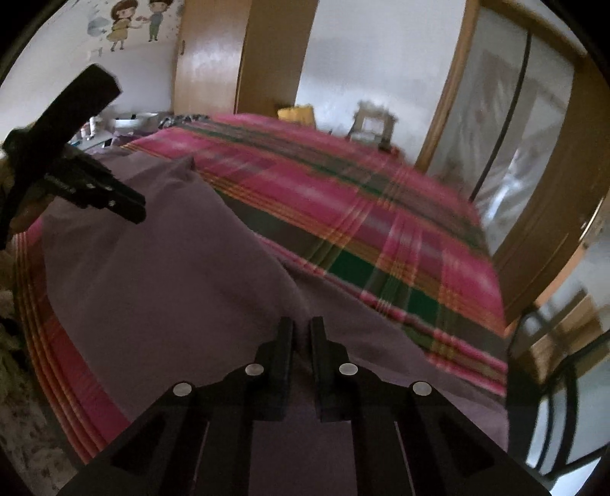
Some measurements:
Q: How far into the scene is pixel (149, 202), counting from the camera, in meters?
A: Approximately 0.211 meters.
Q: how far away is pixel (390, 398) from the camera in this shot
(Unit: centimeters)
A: Approximately 6.5 centimeters.
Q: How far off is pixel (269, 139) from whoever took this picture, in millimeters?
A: Approximately 468 millimeters.
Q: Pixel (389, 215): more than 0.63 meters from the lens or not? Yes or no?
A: No.
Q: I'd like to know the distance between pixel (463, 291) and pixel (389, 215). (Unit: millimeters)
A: Approximately 147 millimeters.
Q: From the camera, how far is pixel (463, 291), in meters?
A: Approximately 0.230 meters.
